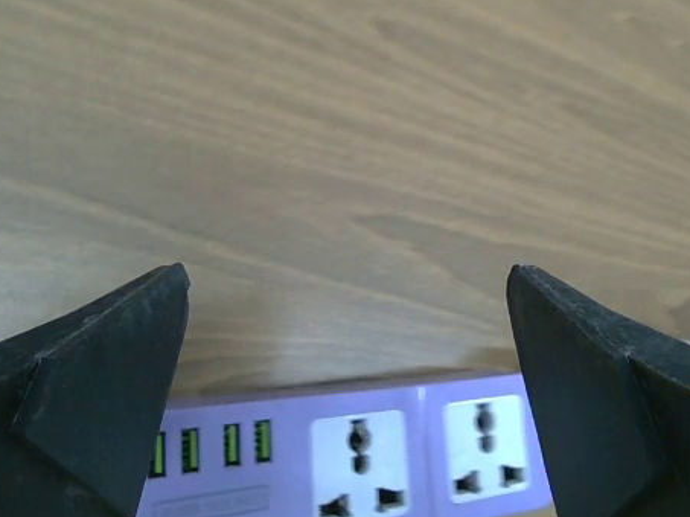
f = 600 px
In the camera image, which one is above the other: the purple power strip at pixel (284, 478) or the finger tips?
In the camera image, the finger tips are above the purple power strip at pixel (284, 478).
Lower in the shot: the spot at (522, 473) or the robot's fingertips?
In the shot, the spot at (522, 473) appears lower than the robot's fingertips.
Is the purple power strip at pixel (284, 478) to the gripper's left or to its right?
My answer: left.
